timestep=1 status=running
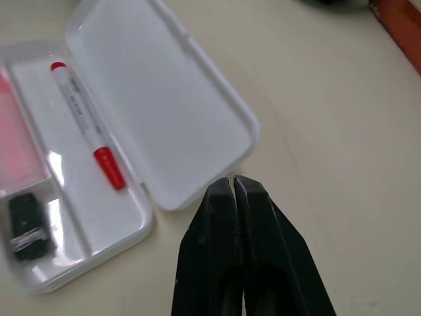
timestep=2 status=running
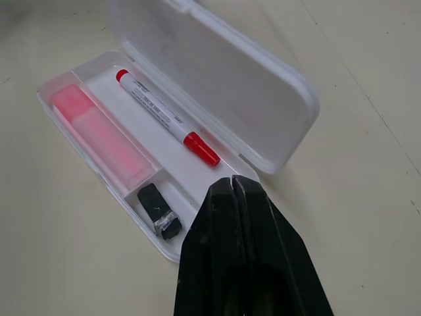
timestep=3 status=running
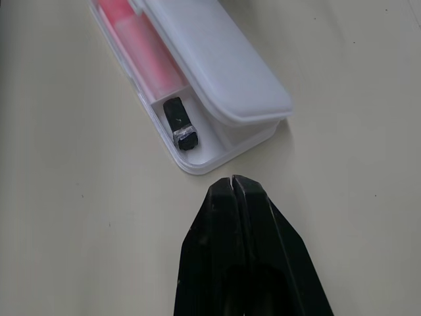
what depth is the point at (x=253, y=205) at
About 0.072 metres
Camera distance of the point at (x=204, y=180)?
About 0.189 metres
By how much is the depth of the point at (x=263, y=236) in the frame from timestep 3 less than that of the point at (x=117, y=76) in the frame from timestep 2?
0.174 metres
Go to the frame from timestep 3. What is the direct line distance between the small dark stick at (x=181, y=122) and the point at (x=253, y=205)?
About 0.123 metres
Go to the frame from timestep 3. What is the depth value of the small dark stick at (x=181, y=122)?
About 0.185 metres
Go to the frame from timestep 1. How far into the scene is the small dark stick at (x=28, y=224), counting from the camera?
About 0.151 metres
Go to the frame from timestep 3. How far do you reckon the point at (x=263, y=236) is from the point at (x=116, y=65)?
About 0.198 metres
